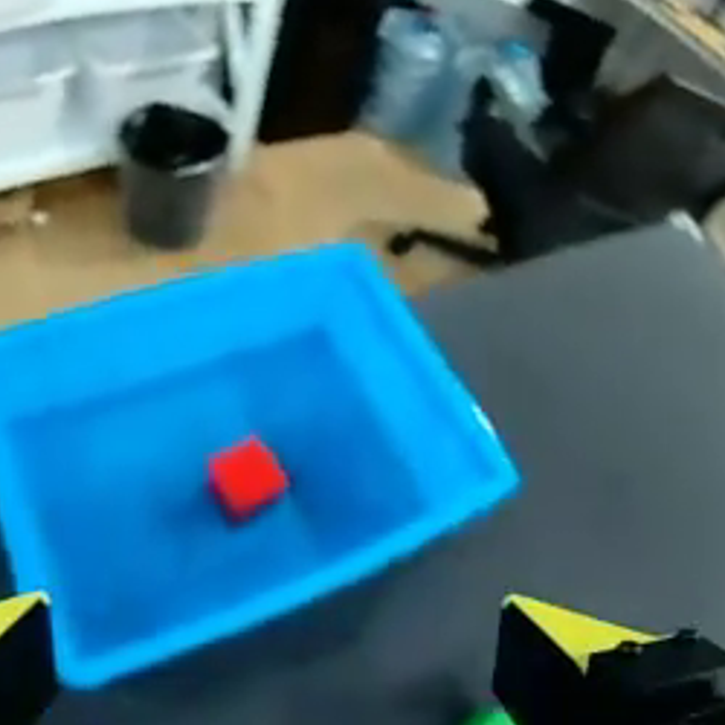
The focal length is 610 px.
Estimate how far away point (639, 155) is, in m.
0.844
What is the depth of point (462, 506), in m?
0.269
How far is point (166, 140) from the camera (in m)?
1.334
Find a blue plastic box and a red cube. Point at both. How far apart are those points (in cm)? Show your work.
Blue plastic box: at (105, 401), depth ~ 34.0 cm
Red cube: at (245, 474), depth ~ 30.0 cm
Difference across the image ~ 8.8 cm
Depth difference = 34.0 - 30.0 = 4.0 cm
Distance = sqrt(difference across the image**2 + depth difference**2) = sqrt(8.8**2 + 4.0**2) = 9.7 cm
